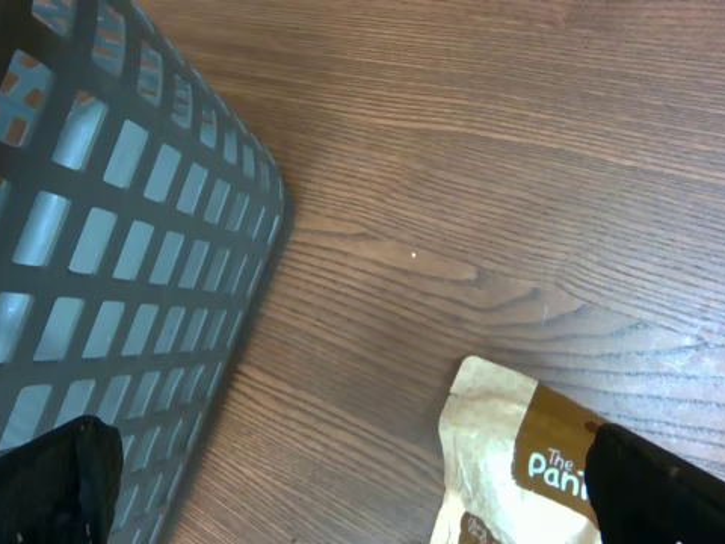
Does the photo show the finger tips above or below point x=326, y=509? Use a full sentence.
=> The finger tips appear above point x=326, y=509 in the photo.
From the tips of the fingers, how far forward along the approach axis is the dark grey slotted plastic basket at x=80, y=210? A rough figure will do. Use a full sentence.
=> Projected onto the approach axis, the distance from the fingertips to the dark grey slotted plastic basket at x=80, y=210 comes to 97 mm.
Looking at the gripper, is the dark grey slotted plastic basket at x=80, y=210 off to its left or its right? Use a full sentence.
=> To bring the tool in line with the dark grey slotted plastic basket at x=80, y=210, nudge it left.
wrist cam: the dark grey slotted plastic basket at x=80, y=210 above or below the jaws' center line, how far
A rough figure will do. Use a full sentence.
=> In the eye-in-hand camera, the up/down gap between the gripper's aim and the dark grey slotted plastic basket at x=80, y=210 is 15 mm up.
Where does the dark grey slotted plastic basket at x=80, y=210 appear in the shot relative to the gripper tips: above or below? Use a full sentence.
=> In the shot, the dark grey slotted plastic basket at x=80, y=210 is above the gripper tips.
